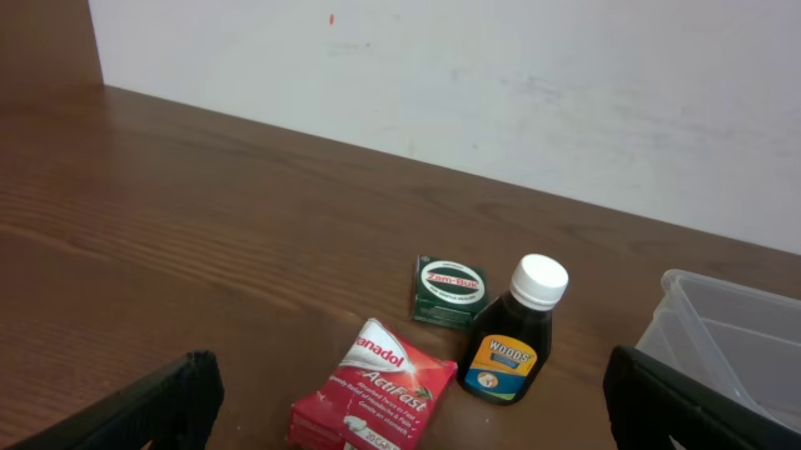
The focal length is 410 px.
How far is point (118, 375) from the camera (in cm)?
25.1
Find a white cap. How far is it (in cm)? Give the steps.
Location: (538, 286)
Edges: (527, 306), (550, 259)
Apparent size = √((550 − 527)² + (306 − 259)²) = 52 px
Physical size ≈ 3.2 cm
Distance = focal length × physical size / apparent size = 410 × 3.2 / 52 = 25.2 cm
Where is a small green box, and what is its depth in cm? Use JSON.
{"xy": [452, 295], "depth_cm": 33.5}
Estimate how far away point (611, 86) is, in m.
0.53
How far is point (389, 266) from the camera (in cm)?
39.5
